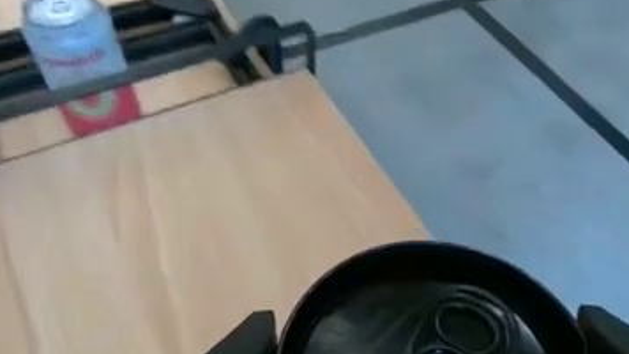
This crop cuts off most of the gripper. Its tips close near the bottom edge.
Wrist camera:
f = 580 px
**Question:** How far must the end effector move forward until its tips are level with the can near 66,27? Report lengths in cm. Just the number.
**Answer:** 36.4

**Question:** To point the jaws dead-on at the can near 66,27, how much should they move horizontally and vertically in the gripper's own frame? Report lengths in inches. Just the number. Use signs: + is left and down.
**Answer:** (9.3, -2.4)

